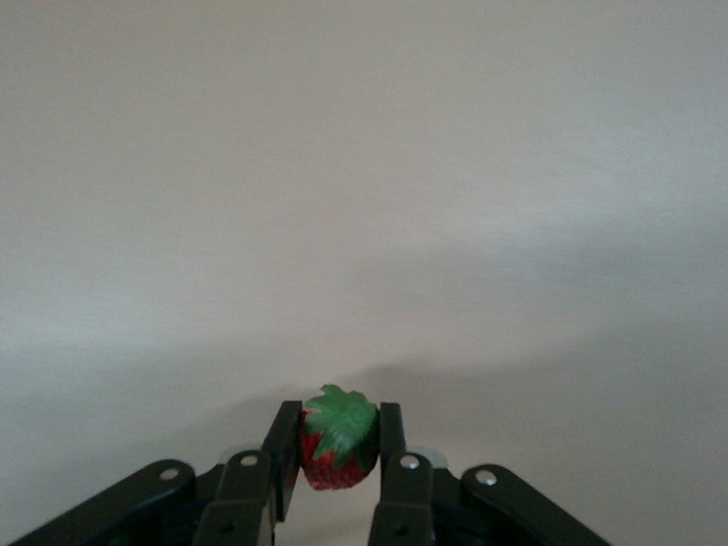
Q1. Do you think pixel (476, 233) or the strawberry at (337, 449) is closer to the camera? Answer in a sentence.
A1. Of pixel (476, 233) and the strawberry at (337, 449), the lower depth value goes to the strawberry at (337, 449).

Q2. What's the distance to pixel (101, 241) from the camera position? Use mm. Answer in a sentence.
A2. Pixel (101, 241) is at a depth of 198mm.

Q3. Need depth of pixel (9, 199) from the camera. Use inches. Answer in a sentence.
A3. From the viewpoint of this photo, pixel (9, 199) is 7.7in away.

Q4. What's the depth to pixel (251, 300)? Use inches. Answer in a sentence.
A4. In this image, the depth of pixel (251, 300) is roughly 7.9in.

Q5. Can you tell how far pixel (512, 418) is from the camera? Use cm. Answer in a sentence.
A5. Looking through the camera, pixel (512, 418) is about 20.6cm away.

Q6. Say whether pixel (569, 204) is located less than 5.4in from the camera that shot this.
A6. no

